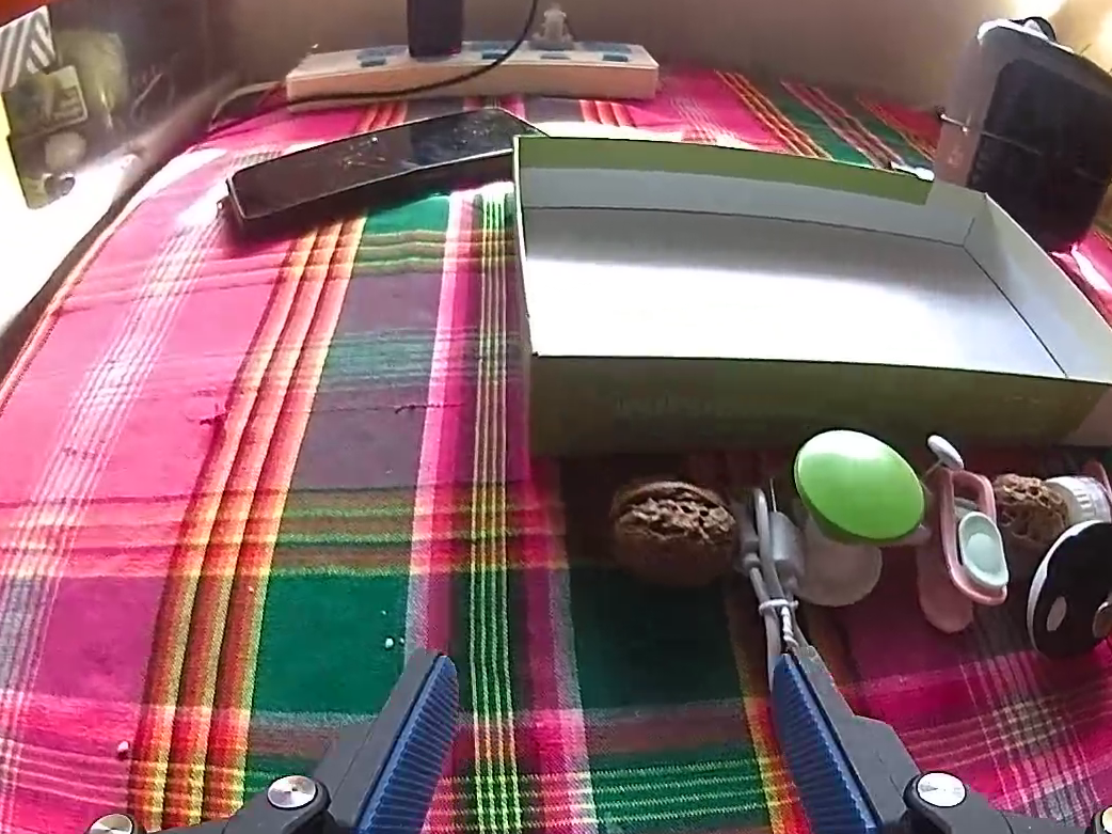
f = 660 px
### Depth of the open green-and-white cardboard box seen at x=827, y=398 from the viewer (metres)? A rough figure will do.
0.18 metres or so.

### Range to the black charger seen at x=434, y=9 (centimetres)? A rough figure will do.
Roughly 34 centimetres from the viewpoint.

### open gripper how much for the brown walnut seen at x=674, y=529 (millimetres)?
Maybe 29 millimetres.

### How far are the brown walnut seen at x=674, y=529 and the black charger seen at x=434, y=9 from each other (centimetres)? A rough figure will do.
41 centimetres or so.

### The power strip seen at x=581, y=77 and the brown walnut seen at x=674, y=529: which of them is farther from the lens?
The power strip, by depth.

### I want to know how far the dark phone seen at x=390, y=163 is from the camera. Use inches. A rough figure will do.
It's about 11 inches away.

